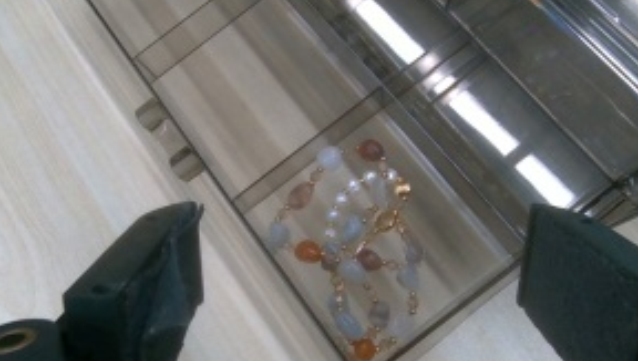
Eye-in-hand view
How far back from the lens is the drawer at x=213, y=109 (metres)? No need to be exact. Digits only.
0.23
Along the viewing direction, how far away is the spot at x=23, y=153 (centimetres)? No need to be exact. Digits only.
22
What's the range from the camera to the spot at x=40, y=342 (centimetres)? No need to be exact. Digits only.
6
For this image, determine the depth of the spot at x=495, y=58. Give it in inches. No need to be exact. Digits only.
6
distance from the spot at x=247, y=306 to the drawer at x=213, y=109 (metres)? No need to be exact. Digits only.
0.09
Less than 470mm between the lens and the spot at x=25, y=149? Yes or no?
yes
